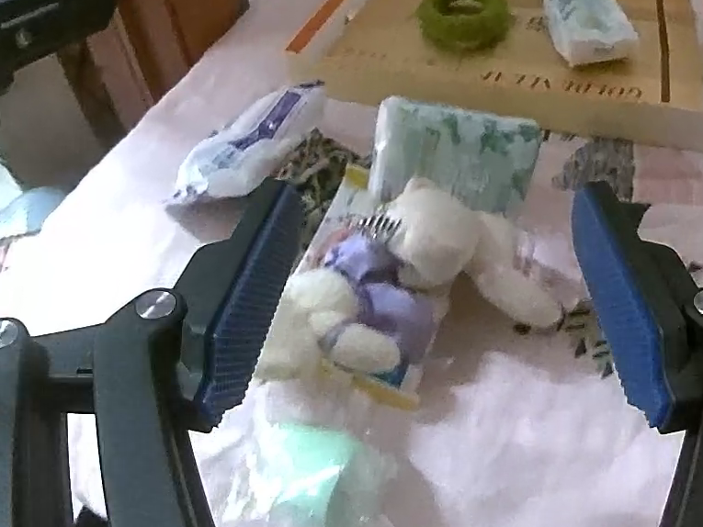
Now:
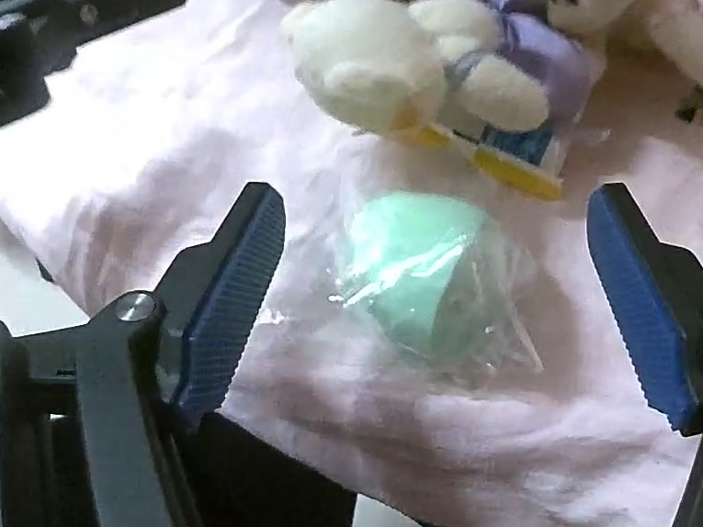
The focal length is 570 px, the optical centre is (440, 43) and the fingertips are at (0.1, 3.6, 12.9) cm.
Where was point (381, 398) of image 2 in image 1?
out of view
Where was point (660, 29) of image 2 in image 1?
[486, 287]
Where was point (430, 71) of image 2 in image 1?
[306, 347]
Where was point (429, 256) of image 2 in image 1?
[322, 460]
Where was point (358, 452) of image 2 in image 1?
out of view
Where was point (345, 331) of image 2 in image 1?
[270, 514]
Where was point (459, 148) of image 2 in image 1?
[339, 377]
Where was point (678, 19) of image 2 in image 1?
[500, 280]
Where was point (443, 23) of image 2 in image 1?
[315, 302]
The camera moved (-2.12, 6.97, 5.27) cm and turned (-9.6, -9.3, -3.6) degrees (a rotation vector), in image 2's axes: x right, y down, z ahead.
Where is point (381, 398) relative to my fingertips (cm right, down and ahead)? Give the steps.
Same point in image 1: out of view, so can't triangulate
Depth by eye ≈ 12.8 cm
Right of the camera ≈ -1.5 cm
Down from the camera ≈ 9.3 cm
From the fingertips = (right, down, depth) − fingertips = (-1.5, 9.3, 12.8) − (0.1, 3.6, 12.9) = (-1.6, 5.7, -0.1) cm
Between the fingers? no
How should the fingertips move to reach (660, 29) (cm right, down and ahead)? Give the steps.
Same point in image 1: (486, 287)
Lens distortion: too large to triangulate
Depth by eye ≈ 17.5 cm
Right of the camera ≈ 7.1 cm
Down from the camera ≈ -0.5 cm
From the fingertips = (right, down, depth) − fingertips = (7.1, -0.5, 17.5) − (0.1, 3.6, 12.9) = (7.0, -4.1, 4.6) cm
Between the fingers? no
